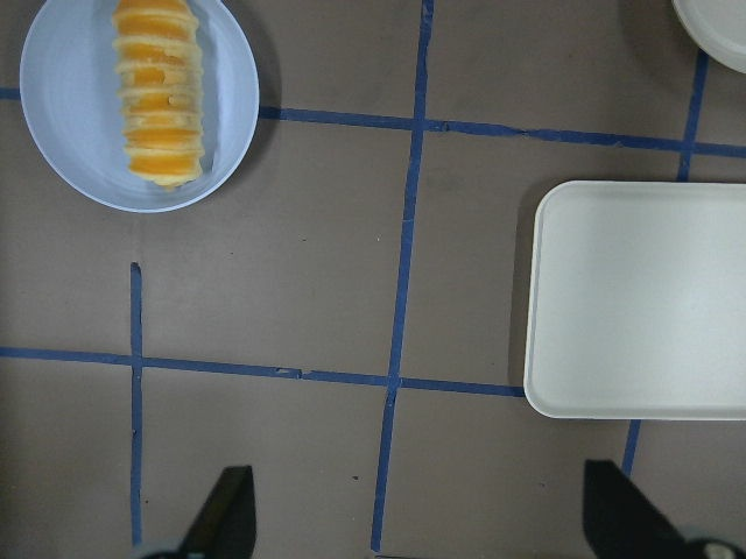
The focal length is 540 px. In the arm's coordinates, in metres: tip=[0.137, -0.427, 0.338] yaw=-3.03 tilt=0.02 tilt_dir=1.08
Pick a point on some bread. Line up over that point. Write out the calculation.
Bread: pixel (159, 66)
Where the gripper would land: (393, 294)
Offset right in the picture ~ -0.179 m
Offset up in the picture ~ 0.193 m
Picture right, in the arm's axes = (cos(yaw), sin(yaw)) = (cos(-3.03), sin(-3.03)) = (-0.994, -0.111)
Picture up, in the arm's axes = (-sin(yaw), cos(yaw)) = (0.111, -0.994)
Move = offset right * picture right + offset up * picture up = -0.179 * (-0.994, -0.111) + 0.193 * (0.111, -0.994) = (0.199, -0.172) m
Goal = tip + move = (0.137, -0.427) + (0.199, -0.172) = (0.336, -0.599) m
Length of the move = sqrt(0.199**2 + (-0.172)**2) = 0.263 m
Already lined up (within 0.02 m)? 0.263 >= 0.02, so no
